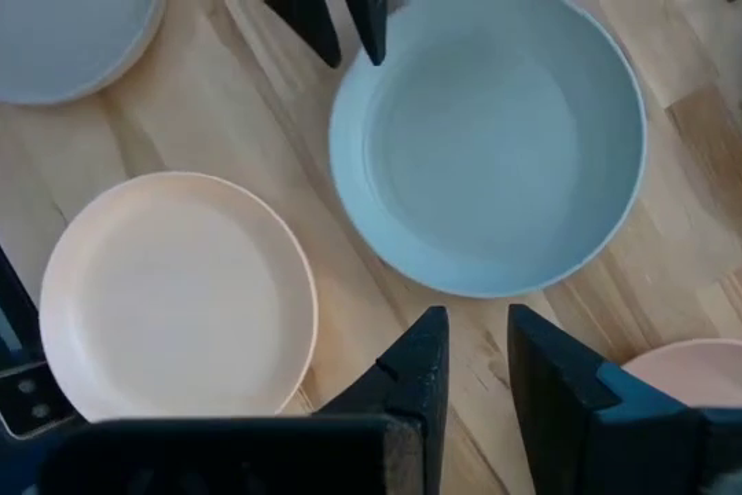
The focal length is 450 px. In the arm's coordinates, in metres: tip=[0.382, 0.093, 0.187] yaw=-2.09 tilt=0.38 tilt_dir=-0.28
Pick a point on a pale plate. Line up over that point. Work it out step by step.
Pale plate: at (179, 288)
Going straight down, the gripper lands at: (479, 281)
Gap right in the picture ≈ -0.210 m
Gap up in the picture ≈ -0.007 m
Picture right, in the arm's axes = (cos(yaw), sin(yaw)) = (cos(-2.09), sin(-2.09)) = (-0.496, -0.868)
Picture up, in the arm's axes = (-sin(yaw), cos(yaw)) = (0.868, -0.496)
Move = gap right × picture right + gap up × picture up = -0.210 × (-0.496, -0.868) + (-0.007) × (0.868, -0.496) = (0.098, 0.186) m
New position = tip + move = (0.382, 0.093) + (0.098, 0.186) = (0.480, 0.279) m
Distance to move = √(0.098² + 0.186²) = 0.210 m
Already lined up (within 0.02 m)? 0.210 ≥ 0.02, so no
